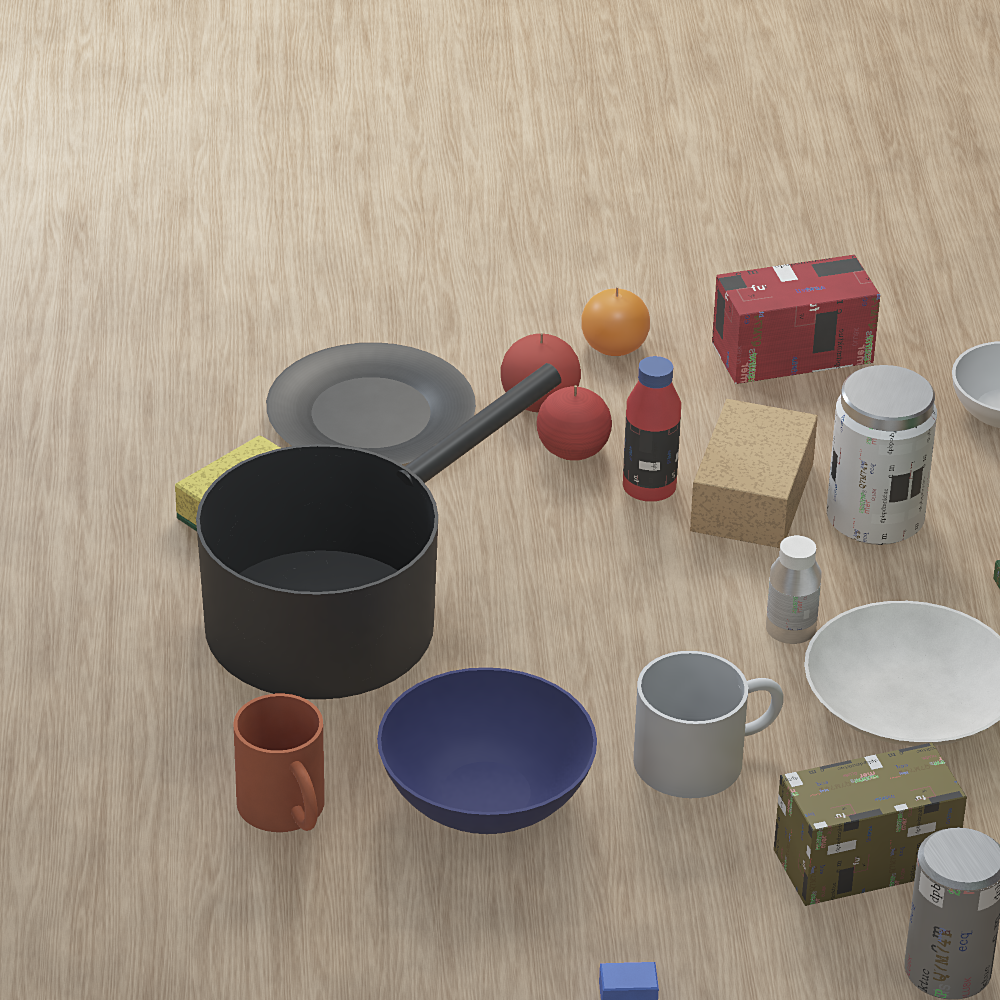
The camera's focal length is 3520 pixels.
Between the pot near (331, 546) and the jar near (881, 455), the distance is 0.48m.
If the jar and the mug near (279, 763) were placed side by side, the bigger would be the jar.
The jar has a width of 0.09m.
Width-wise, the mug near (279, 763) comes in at 0.07m.
